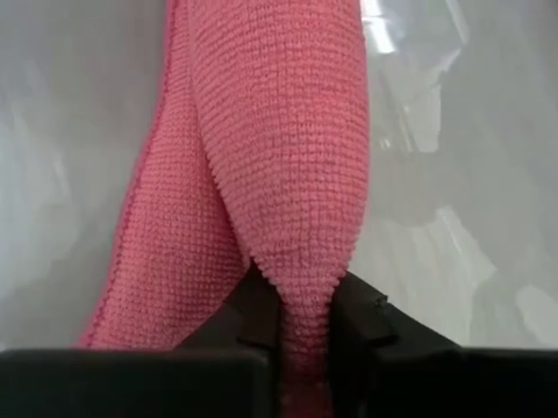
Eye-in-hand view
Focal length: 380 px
What's the depth to point (396, 125) (inches)? A rough figure will do. Return JSON.
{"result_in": 7}
How much distance lies between point (1, 287) and point (396, 125), point to point (inches)? A rough figure will do. Return JSON.
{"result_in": 6}
what is distance of point (320, 69) to the camera
Use inches. A rough figure will do. Return JSON.
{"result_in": 4}
Give me the depth of point (503, 66). Use inches. A rough figure will do. Return JSON.
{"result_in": 8}
Tell which is farther away: point (1, 287) or point (390, 59). Return JSON.
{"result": "point (390, 59)"}
